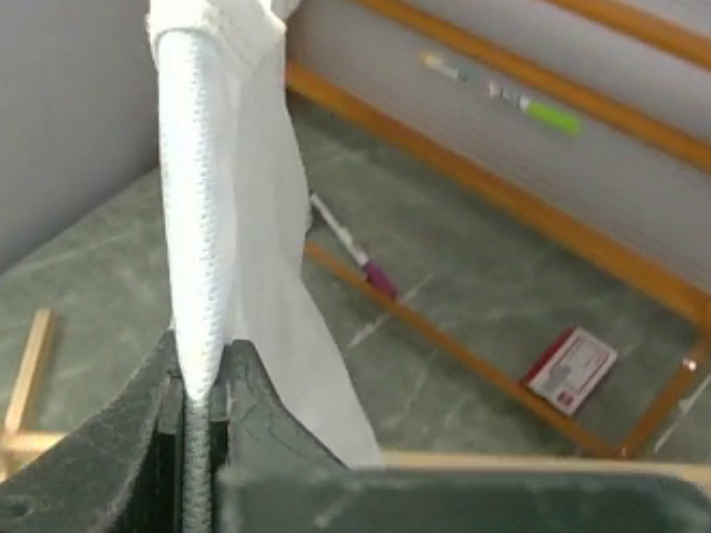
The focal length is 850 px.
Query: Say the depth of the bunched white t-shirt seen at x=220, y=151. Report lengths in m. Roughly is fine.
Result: about 0.13 m
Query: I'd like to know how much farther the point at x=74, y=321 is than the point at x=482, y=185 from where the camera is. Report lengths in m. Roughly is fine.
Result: about 0.09 m
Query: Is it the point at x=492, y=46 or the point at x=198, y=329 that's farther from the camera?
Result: the point at x=492, y=46
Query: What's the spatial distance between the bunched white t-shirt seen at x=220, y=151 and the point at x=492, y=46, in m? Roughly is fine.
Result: about 0.61 m
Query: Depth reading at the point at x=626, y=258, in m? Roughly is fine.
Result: about 0.57 m
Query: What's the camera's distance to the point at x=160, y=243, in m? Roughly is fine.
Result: about 0.76 m
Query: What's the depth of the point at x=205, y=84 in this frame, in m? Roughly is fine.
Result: about 0.12 m
